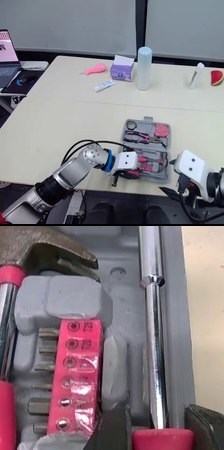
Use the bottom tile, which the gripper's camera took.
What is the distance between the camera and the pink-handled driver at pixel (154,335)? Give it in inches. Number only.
4.4

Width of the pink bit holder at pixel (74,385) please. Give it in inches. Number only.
0.6

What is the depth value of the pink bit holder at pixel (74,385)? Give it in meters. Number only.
0.112

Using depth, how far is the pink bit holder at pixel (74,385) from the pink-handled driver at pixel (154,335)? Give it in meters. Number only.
0.033

